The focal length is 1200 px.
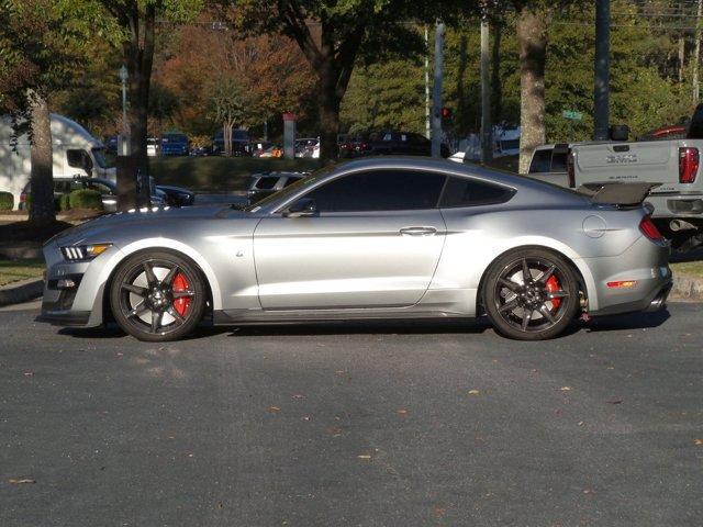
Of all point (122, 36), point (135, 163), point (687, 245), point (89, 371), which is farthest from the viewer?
point (135, 163)

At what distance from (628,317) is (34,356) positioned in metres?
5.24

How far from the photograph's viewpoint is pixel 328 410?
7.29 metres

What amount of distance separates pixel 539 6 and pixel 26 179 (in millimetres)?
24808

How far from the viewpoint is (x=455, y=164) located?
988 centimetres

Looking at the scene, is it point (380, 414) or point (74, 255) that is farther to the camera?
point (74, 255)

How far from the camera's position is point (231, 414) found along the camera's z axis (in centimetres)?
721

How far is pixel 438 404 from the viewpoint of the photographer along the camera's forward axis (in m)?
7.41

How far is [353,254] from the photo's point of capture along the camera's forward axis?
939cm

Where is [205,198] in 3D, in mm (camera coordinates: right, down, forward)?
(-5365, -2409, 44375)

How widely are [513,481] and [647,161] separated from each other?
9.07 meters

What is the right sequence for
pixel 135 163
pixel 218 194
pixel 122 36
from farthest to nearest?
pixel 218 194, pixel 135 163, pixel 122 36

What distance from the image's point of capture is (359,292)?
941 cm

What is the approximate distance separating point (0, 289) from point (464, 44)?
40.7 m

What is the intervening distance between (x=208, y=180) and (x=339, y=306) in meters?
46.2

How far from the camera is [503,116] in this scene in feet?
174

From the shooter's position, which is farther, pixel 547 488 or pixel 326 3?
pixel 326 3

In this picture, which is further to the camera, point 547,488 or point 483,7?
point 483,7

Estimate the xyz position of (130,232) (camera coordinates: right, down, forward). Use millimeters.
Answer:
(-1752, -248, 9531)

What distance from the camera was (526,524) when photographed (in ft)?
17.1

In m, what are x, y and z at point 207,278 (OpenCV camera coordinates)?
(-1.14, 0.12, 9.48)

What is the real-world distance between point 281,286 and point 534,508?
4.35m

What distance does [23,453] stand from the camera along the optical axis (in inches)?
251
